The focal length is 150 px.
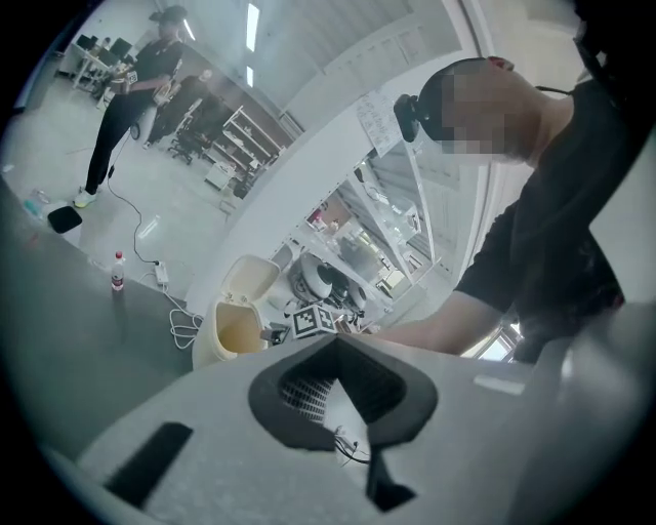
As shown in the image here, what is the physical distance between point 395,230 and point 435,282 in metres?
4.464

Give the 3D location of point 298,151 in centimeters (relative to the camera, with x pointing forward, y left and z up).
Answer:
(50.1, 12.0, 39.8)

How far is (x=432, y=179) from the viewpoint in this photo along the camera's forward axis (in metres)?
2.014

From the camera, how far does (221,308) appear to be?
0.528 meters

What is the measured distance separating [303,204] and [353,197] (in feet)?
2.082

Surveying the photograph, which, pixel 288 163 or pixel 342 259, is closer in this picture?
pixel 288 163

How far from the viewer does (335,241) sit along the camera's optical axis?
1.433 m

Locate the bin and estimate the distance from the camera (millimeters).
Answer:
(237, 329), 623 millimeters

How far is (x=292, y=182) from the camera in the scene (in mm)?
565

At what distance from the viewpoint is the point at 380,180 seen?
1.503 m

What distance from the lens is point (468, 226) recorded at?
6.244 feet

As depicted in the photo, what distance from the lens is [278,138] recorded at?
12.897 feet

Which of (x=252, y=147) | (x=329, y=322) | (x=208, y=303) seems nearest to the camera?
(x=329, y=322)

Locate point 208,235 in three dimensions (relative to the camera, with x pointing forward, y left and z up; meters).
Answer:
(1.771, 1.663, 0.316)

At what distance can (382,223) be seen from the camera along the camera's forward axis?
106.8cm

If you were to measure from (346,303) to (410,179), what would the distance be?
131.6 centimetres

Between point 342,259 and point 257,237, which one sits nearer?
point 257,237

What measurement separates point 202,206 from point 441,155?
3.651 meters
